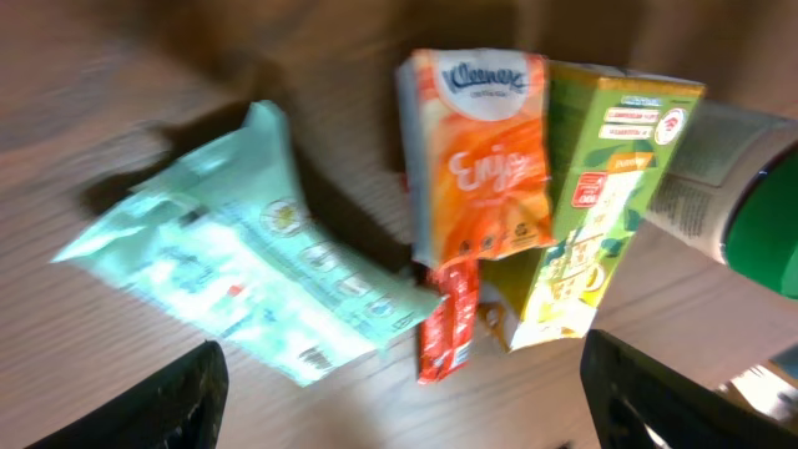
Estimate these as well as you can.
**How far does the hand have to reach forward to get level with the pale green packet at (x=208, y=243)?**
Approx. 2 in.

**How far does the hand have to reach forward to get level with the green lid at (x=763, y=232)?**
Approx. 3 in.

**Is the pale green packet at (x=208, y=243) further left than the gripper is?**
Yes.

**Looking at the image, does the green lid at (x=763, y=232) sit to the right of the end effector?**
Yes.

